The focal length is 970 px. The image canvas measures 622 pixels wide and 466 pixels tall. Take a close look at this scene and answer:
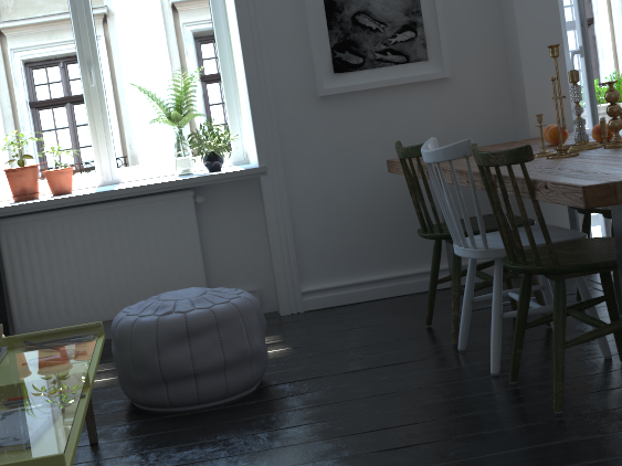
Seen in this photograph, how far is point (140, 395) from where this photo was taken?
361cm

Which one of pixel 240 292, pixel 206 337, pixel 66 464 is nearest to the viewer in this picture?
pixel 66 464

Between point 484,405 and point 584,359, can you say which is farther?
point 584,359

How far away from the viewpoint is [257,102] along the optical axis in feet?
15.9

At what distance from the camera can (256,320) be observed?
3694 millimetres

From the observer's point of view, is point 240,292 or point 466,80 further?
point 466,80

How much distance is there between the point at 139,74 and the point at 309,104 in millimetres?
1009

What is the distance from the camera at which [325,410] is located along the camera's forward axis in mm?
3364

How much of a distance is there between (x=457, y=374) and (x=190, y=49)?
8.41ft

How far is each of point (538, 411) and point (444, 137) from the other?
7.26 ft

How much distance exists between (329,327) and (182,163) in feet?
4.00

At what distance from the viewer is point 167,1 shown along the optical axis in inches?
206

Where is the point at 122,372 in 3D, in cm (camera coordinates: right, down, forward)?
(-71, 53, 364)

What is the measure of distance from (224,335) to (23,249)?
1.69 meters

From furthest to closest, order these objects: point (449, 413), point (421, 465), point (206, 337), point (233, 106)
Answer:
point (233, 106) → point (206, 337) → point (449, 413) → point (421, 465)

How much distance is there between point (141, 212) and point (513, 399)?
2.31 metres

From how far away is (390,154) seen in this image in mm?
5006

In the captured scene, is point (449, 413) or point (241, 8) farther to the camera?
point (241, 8)

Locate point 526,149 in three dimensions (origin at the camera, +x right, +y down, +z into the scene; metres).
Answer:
(0.63, -0.25, 2.90)

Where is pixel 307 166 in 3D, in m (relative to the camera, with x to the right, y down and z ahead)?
(-0.02, -0.34, 4.95)

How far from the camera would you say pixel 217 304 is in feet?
11.9

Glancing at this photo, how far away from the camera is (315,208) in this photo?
16.3 ft

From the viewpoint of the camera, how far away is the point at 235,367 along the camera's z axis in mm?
3595
